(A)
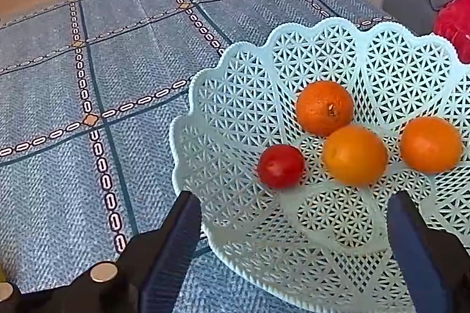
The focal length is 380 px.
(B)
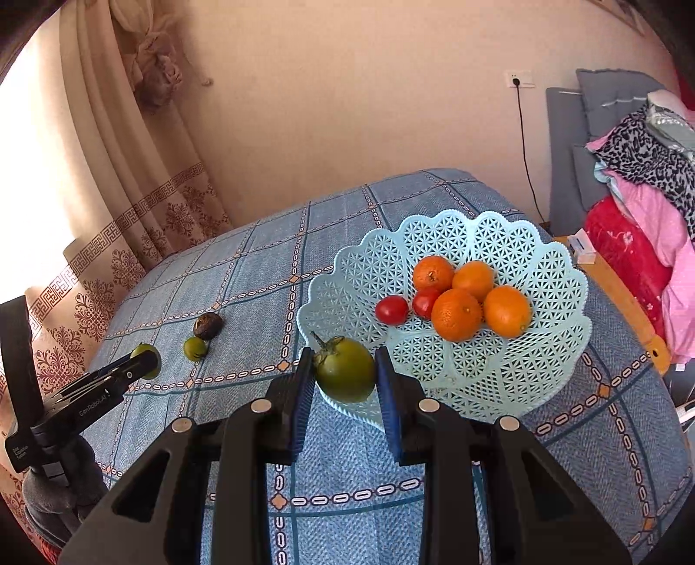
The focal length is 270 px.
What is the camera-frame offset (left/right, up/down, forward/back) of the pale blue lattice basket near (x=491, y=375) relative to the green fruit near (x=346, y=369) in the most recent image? 4.1 in right; 1.2 in down; 2.2 in forward
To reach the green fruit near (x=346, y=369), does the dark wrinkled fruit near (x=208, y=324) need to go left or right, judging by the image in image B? right
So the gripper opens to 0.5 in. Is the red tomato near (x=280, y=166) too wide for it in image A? yep
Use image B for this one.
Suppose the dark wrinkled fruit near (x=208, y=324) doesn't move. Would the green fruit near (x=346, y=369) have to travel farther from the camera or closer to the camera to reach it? farther
